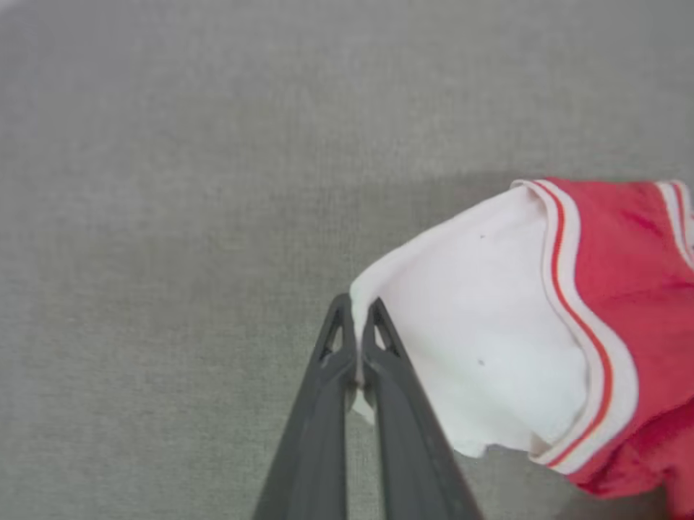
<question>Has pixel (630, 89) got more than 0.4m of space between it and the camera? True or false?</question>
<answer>false</answer>
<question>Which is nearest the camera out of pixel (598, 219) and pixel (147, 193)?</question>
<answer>pixel (598, 219)</answer>
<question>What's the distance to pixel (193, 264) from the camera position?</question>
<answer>0.202m</answer>
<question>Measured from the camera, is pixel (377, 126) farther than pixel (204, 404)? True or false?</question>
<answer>true</answer>
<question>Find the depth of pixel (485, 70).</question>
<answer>0.232m</answer>
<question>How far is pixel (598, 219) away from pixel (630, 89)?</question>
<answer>0.145m</answer>
